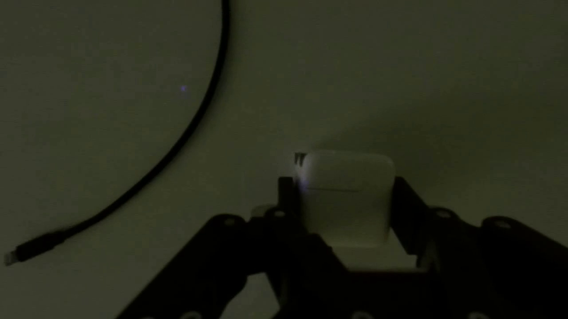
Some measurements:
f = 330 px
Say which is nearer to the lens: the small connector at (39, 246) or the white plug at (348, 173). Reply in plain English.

It's the white plug.

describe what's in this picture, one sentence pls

In a dimly lit view, a dark gripper has its fingers around a small whitish rounded block on a plain surface, with a curved black cable lying to the left.

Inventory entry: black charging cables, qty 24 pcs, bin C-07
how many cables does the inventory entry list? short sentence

The entry lists 24 pcs.

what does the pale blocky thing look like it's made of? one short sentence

It looks like smooth, hard plastic.

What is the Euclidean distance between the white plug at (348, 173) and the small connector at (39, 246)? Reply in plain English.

Somewhere around 15.7 centimeters.

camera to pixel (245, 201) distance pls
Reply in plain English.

Around 18.2 centimeters.

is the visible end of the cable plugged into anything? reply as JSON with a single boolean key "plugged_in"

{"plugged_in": false}

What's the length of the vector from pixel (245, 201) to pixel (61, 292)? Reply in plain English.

approx 10.8 centimeters

